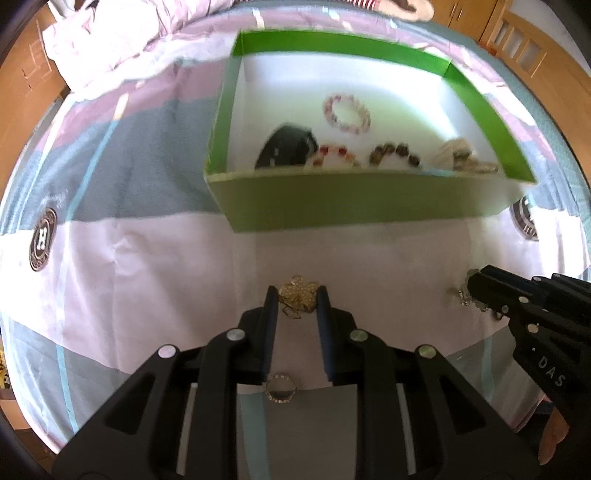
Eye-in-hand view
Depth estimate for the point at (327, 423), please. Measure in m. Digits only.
0.116

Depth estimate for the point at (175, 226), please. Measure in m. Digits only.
0.161

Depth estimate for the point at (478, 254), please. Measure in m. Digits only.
0.165

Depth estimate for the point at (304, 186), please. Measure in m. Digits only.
0.109

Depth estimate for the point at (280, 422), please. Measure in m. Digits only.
0.115

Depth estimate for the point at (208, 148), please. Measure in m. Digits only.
0.099

